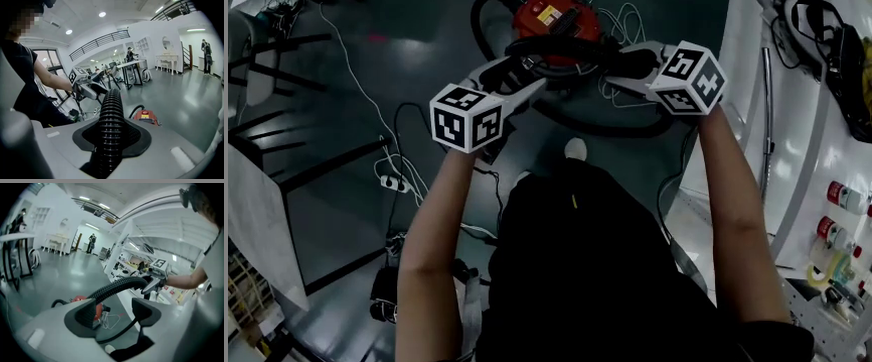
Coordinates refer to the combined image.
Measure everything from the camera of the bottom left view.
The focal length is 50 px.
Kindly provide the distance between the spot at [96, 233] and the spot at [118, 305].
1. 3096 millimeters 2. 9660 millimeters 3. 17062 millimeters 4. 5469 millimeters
4
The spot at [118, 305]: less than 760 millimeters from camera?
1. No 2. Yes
1
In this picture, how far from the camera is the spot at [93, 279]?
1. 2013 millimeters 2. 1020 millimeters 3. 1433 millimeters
3
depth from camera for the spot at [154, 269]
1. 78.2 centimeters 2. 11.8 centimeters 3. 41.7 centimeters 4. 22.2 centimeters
4
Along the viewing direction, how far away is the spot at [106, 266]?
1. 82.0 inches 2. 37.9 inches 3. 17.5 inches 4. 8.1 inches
1
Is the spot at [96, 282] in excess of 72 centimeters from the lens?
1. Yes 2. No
1
